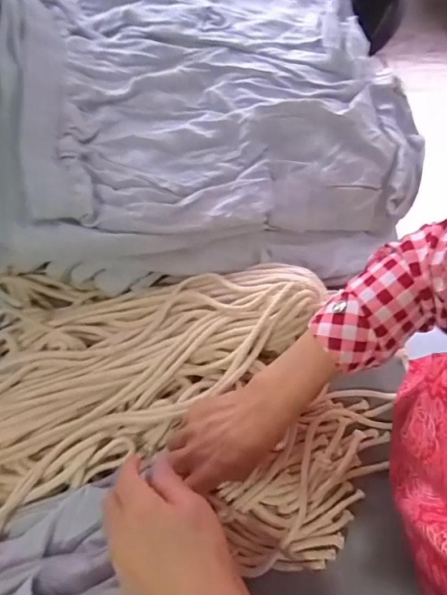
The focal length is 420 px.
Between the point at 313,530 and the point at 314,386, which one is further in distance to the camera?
the point at 313,530

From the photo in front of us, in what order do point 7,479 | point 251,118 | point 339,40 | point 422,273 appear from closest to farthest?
point 422,273, point 7,479, point 251,118, point 339,40

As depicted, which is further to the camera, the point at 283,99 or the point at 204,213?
the point at 283,99

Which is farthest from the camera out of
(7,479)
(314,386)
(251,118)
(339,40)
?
(339,40)

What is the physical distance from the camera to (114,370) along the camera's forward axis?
418mm

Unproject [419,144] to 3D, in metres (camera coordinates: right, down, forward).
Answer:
(0.265, -0.207, 0.553)

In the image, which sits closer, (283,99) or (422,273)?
(422,273)

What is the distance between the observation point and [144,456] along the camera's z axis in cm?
39.8

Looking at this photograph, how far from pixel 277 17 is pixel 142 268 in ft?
1.365

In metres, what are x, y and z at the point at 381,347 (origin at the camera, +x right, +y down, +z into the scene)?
(0.134, 0.042, 0.345)

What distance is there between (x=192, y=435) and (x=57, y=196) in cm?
26.2

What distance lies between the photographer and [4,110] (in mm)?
451

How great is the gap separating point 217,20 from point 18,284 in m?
0.421

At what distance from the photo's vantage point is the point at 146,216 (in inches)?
16.98

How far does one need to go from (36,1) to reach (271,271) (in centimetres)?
45.0

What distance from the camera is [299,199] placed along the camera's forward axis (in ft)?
1.625

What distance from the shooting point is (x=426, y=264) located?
0.308 m

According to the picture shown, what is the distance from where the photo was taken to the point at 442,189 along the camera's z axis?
185.9cm

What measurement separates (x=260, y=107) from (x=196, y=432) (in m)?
0.370

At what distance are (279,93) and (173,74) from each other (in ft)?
0.424

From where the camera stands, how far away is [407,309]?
13.10 inches

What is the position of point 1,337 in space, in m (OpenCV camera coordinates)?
(-0.231, 0.043, 0.450)

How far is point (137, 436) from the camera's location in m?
0.401
